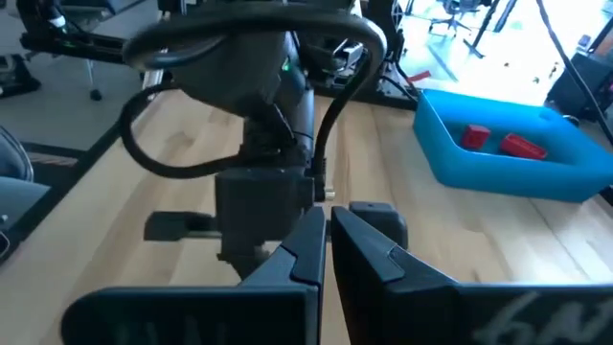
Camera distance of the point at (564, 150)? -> approximately 51.2 cm
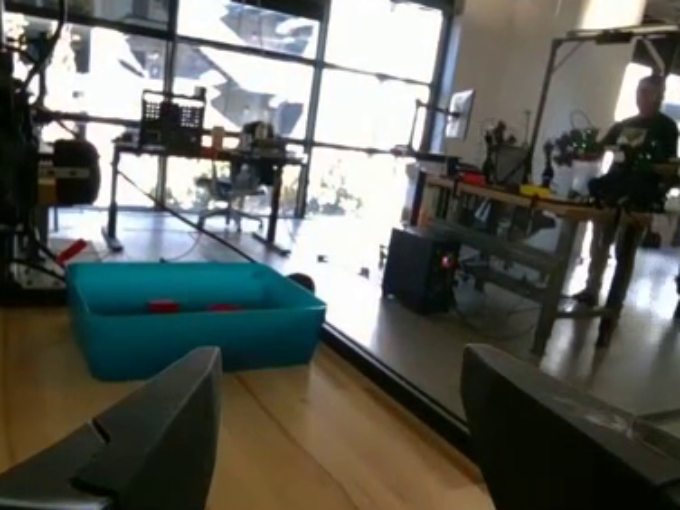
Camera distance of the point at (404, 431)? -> approximately 53.0 cm
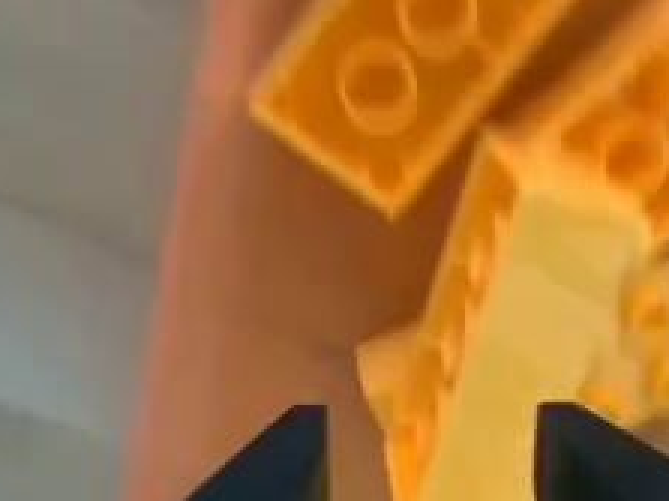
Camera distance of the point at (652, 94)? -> approximately 16.7 cm
